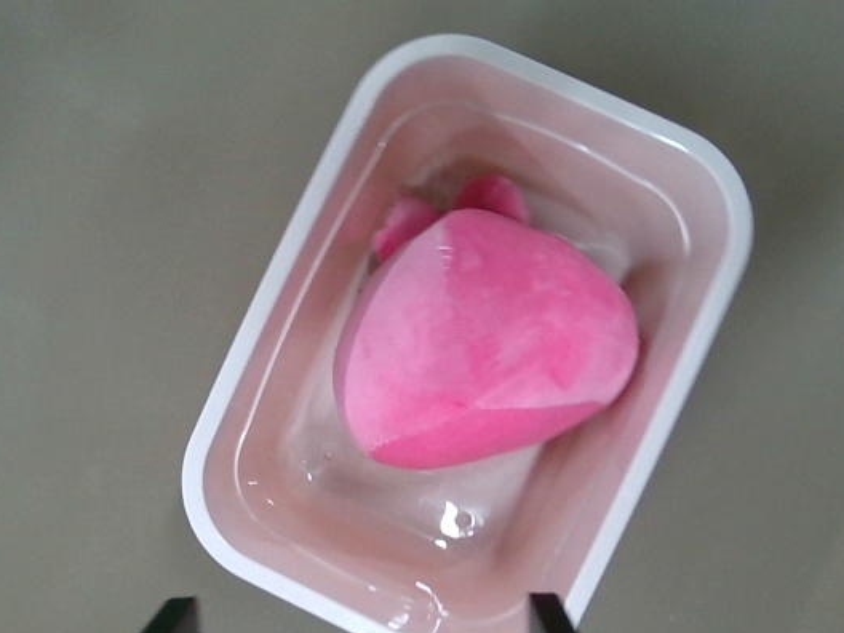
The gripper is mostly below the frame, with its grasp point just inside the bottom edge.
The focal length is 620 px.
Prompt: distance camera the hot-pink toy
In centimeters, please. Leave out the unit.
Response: 32.8

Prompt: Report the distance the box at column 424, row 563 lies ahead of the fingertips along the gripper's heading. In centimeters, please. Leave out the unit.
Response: 27.3

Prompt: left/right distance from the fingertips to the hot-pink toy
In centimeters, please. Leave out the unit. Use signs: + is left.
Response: -5.6

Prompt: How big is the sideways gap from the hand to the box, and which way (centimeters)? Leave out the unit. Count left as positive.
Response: -2.7

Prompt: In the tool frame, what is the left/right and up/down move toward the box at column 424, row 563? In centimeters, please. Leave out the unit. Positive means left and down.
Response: -2.7, 10.1

